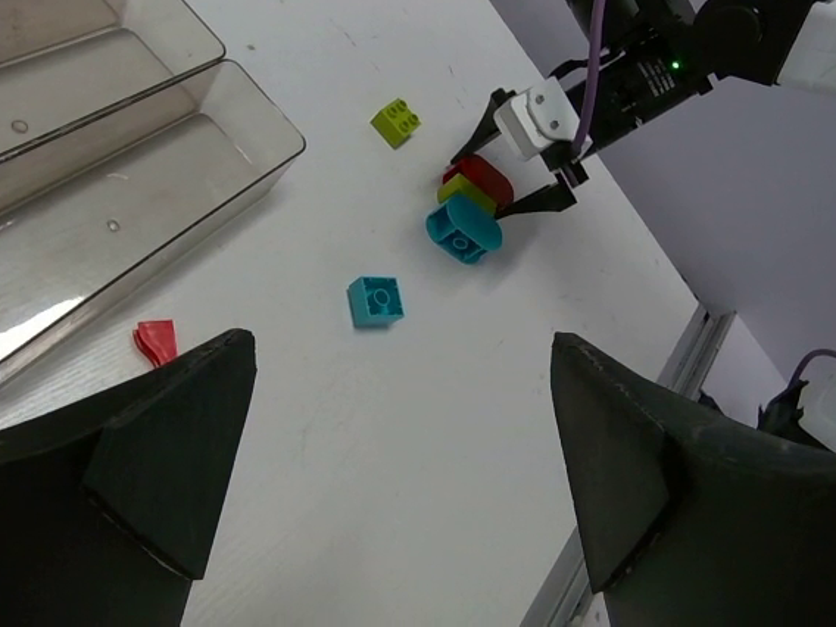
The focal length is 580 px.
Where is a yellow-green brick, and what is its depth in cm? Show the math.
Position in the image: (396, 119)
Endpoints: (383, 107), (408, 136)
Apparent span = √((408 − 383)² + (136 − 107)²) = 38 px
True span ≈ 3.3 cm
Distance = focal length × true span ÷ apparent span = 580 × 3.3 ÷ 38 = 50.4 cm
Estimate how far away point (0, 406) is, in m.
0.29
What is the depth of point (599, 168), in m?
0.73
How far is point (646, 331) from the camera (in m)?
0.65
